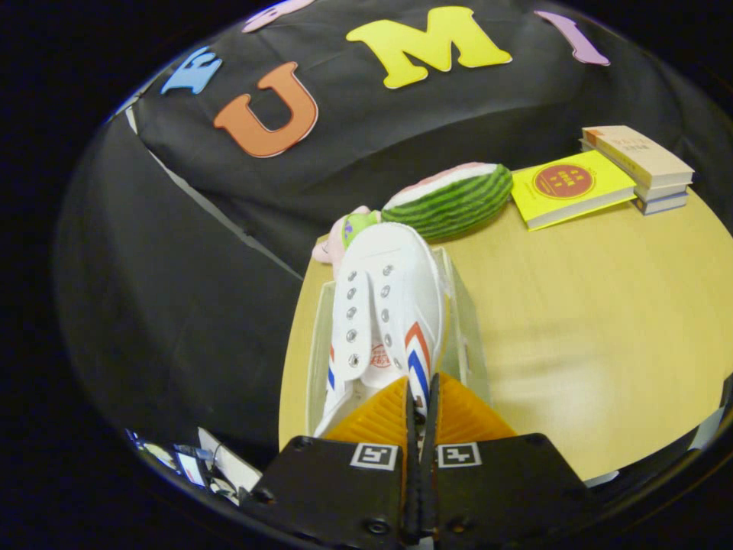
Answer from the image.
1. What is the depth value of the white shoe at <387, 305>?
144 millimeters
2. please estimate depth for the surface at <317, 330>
289 millimeters
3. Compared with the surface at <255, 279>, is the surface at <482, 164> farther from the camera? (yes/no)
no
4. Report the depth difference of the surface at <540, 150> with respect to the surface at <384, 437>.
409 millimeters
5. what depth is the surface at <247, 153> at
607 millimeters
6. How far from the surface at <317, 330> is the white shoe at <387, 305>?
171 millimeters
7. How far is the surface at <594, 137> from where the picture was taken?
281 millimeters
